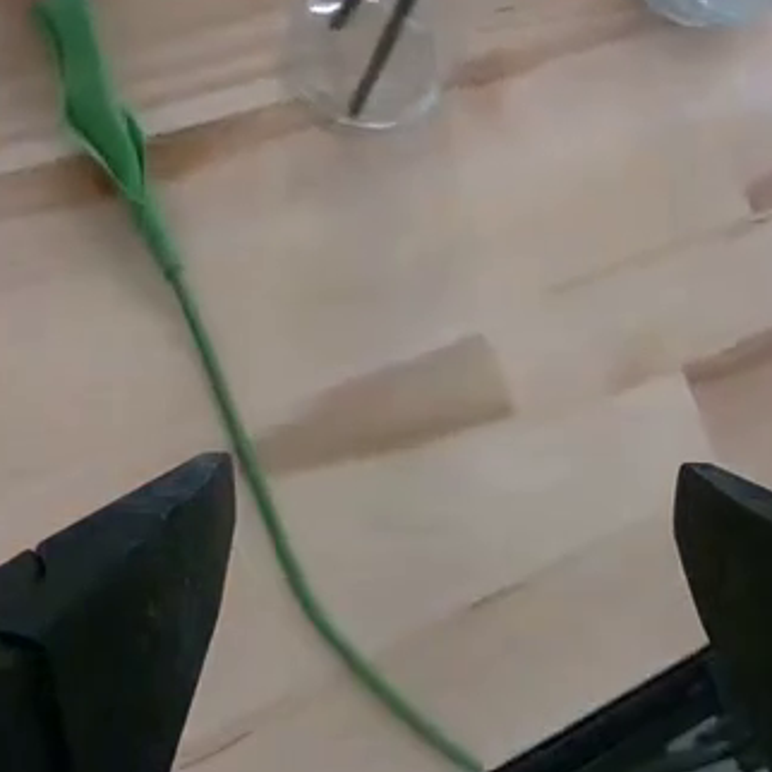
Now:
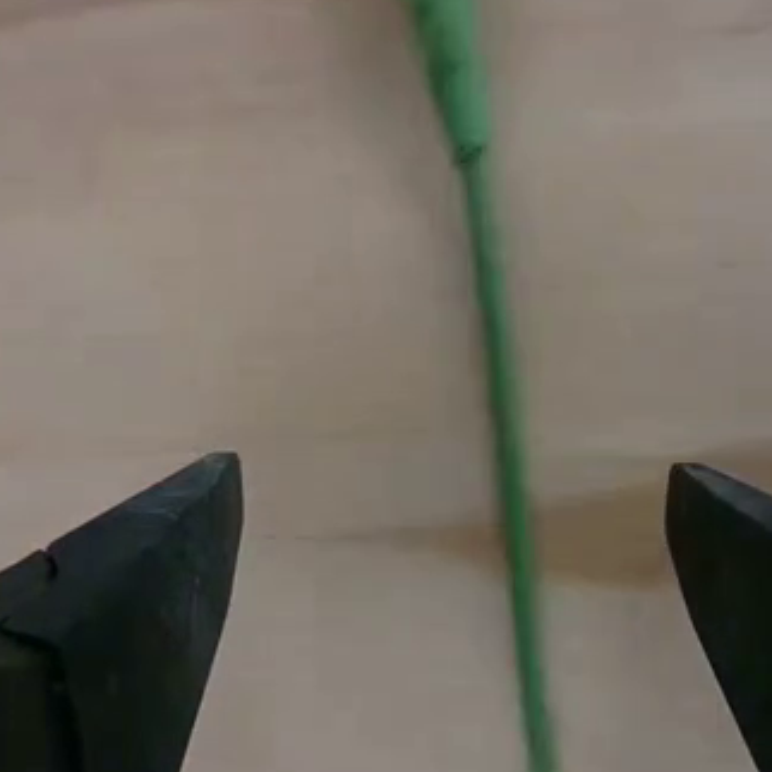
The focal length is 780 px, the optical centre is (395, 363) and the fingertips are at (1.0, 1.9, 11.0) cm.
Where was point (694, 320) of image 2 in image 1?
[303, 328]
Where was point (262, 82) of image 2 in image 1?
[41, 260]
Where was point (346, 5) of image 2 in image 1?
[84, 213]
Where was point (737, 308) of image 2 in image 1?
[320, 318]
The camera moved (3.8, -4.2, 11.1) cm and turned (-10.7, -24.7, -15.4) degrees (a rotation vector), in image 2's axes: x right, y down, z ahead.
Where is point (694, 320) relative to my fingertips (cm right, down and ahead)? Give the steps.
In image 1: (303, 328)
Lens distortion: small
With the camera's turn undone = (303, 328) rotated by (10.7, 24.7, 15.4) degrees = (682, 196)
Disparity in y = 196 - 320 = -124 px
Pixels from centre = 196 - 363 = -167 px
Depth = (focal length · move down - pixels from centre · move ahead) / disparity = (780 · (-4.2) - (-167) · 11.1) / (-124) = (-3276 - (-1853.7)) / (-124) = -1422.3 / (-124) = 11.5 cm
Right of the camera = (x - centre x) · depth / focal length = (694 - 395) · 11.5 / 780 = 4.4 cm
Down from the camera = (y - centre y) · depth / focal length = (320 - 363) · 11.5 / 780 = -0.6 cm
Offset = (right, down, depth) - fingertips = (4.4, -0.6, 11.5) - (1.0, 1.9, 11.0) = (3.4, -2.5, 0.5) cm
Between the fingers? no
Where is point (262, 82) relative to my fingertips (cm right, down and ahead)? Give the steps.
In image 1: (41, 260)
Lens distortion: small
With the camera's turn undone = (41, 260) rotated by (10.7, 24.7, 15.4) degrees = (445, 77)
Disparity in x = 445 - 262 = 183 px
Pixels from centre = 445 - 395 = 50 px
Depth = (focal length · move right - pixels from centre · move ahead) / disparity = (780 · 3.8 - 50 · 11.1) / 183 = (2964 - 555) / 183 = 2409 / 183 = 13.2 cm
Right of the camera = (x - centre x) · depth / focal length = (262 - 395) · 13.2 / 780 = -2.3 cm
Down from the camera = (y - centre y) · depth / focal length = (82 - 363) · 13.2 / 780 = -4.8 cm
Offset = (right, down, depth) - fingertips = (-2.3, -4.8, 13.2) - (1.0, 1.9, 11.0) = (-3.3, -6.7, 2.2) cm
Between the fingers? no
